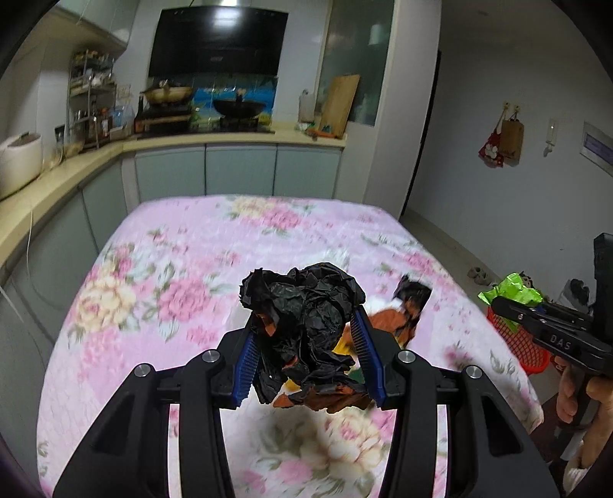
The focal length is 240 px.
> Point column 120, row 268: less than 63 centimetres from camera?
Yes
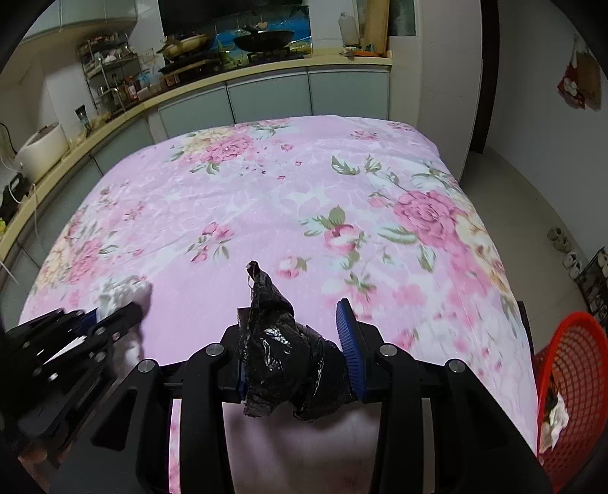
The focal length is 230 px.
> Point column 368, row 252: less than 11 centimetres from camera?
No
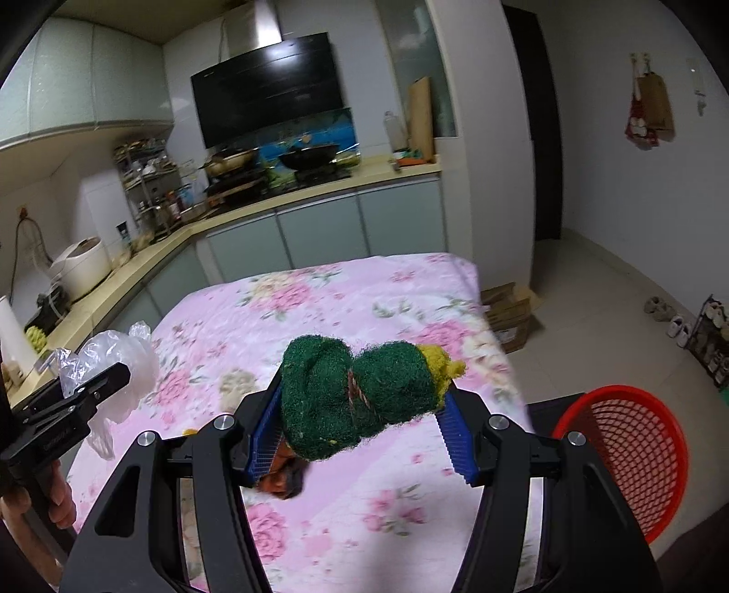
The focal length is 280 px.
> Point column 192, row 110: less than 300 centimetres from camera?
Yes
